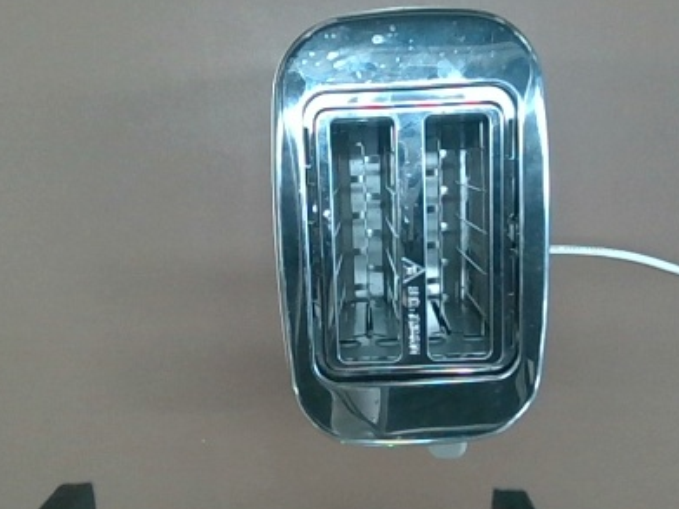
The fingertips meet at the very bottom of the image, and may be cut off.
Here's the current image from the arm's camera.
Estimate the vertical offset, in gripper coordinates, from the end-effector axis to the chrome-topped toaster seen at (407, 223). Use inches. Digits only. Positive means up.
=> 2
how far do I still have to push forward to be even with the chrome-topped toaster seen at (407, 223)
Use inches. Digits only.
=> 9
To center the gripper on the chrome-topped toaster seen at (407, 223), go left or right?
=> right
